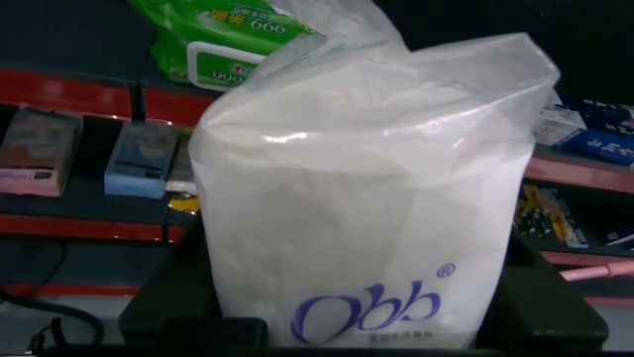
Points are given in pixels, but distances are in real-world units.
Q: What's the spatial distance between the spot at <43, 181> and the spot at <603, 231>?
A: 155 centimetres
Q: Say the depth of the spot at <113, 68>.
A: 38 centimetres
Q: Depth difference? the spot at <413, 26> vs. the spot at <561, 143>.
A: 12 centimetres
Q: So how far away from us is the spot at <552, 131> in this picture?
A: 52 centimetres
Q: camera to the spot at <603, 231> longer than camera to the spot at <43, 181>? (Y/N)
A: Y
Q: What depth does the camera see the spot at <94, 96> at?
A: 38 centimetres
